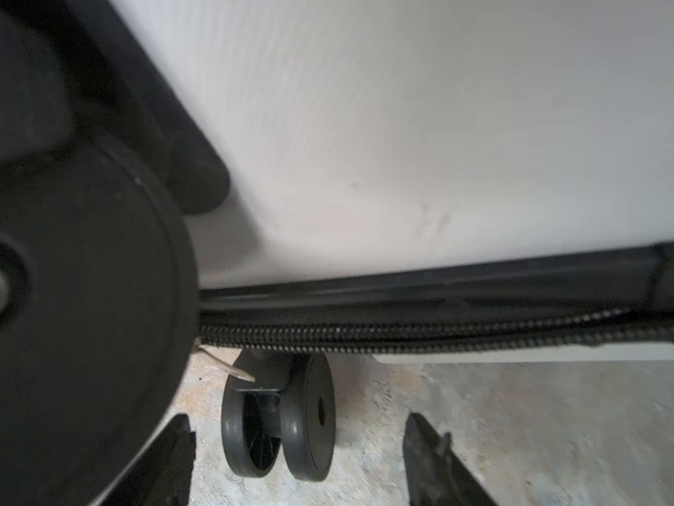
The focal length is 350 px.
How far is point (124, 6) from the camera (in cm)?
4.7
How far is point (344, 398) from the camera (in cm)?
20.5
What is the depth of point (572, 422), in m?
0.167
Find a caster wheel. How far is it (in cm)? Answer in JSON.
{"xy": [250, 446], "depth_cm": 17.3}
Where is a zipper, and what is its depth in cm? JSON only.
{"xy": [612, 324], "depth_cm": 7.8}
